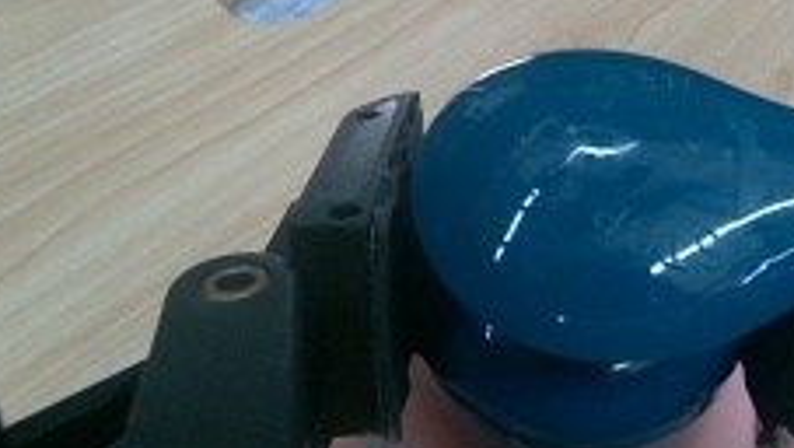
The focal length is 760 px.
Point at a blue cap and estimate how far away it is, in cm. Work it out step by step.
Pixel: (645, 222)
Edge pixels: (560, 55), (743, 336)
Span in the image = sqrt((743 - 560)^2 + (336 - 55)^2) = 335 px
True span ≈ 3.6 cm
Distance = focal length * true span / span in the image = 760 * 3.6 / 335 = 8.2 cm
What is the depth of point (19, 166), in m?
0.245
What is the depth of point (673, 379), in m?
0.083
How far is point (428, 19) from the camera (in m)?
0.292
